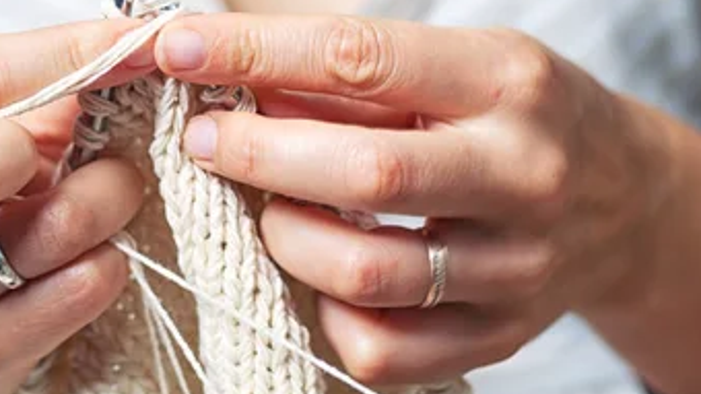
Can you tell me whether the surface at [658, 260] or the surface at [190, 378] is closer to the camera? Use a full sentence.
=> In the depth comparison of the surface at [658, 260] and the surface at [190, 378], the closer one is the surface at [190, 378].
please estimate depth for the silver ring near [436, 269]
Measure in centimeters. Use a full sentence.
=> The estimated depth of the silver ring near [436, 269] from the camera is 37.0 centimetres.
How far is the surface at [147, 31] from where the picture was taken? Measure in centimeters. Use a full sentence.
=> The surface at [147, 31] appears at a camera distance of 33.7 centimetres.
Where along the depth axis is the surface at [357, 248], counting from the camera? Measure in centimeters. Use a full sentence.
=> The range from the camera to the surface at [357, 248] is 35.5 centimetres.
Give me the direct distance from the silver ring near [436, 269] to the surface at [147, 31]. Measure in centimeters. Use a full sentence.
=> Taking depth into account, the silver ring near [436, 269] and the surface at [147, 31] are 9.0 centimetres apart.
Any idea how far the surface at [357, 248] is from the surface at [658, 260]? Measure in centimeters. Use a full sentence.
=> Taking depth into account, the surface at [357, 248] and the surface at [658, 260] are 15.1 centimetres apart.
